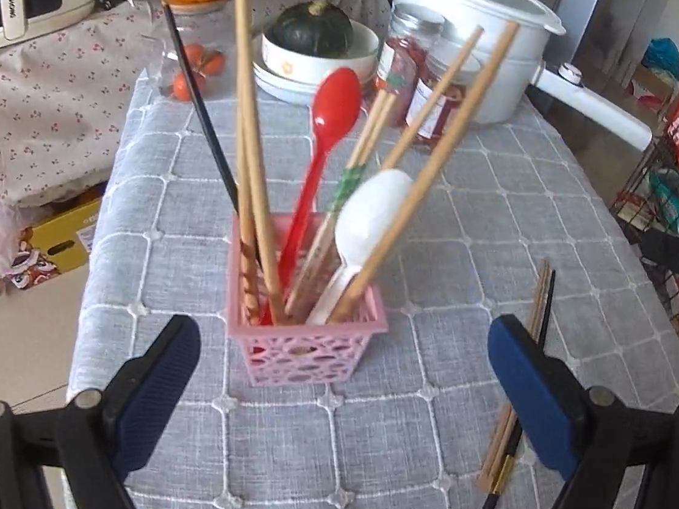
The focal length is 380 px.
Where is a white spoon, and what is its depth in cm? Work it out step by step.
Location: (366, 215)
Edge pixels: (335, 234), (368, 256)
Span in pixels = sqrt((368 - 335)**2 + (256 - 234)**2) = 40 px
True span ~ 2.0 cm
Distance from the camera = focal length * true span / span in pixels = 380 * 2.0 / 40 = 19.0 cm
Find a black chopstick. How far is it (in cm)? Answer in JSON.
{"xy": [492, 498], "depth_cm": 18.8}
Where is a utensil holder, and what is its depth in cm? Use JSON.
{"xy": [279, 355], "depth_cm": 19.4}
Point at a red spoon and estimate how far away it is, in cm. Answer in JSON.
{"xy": [336, 104], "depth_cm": 19.2}
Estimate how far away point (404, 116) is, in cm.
42.9
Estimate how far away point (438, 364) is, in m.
0.262
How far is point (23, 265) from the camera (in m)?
0.479
